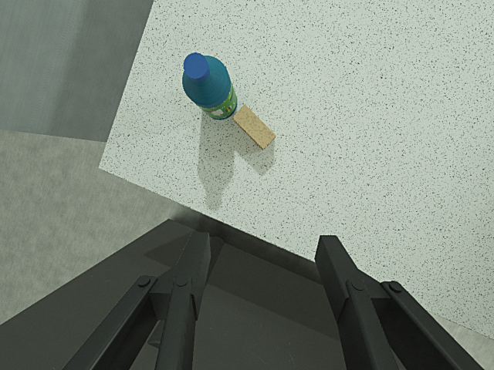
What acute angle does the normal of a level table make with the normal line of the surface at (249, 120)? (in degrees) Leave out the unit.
0
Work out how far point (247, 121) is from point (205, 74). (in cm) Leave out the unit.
12.9
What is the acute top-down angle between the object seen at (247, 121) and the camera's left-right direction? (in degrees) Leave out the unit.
45
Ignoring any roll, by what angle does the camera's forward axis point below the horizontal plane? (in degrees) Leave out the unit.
83
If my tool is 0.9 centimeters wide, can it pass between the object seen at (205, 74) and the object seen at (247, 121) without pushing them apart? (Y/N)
Y.
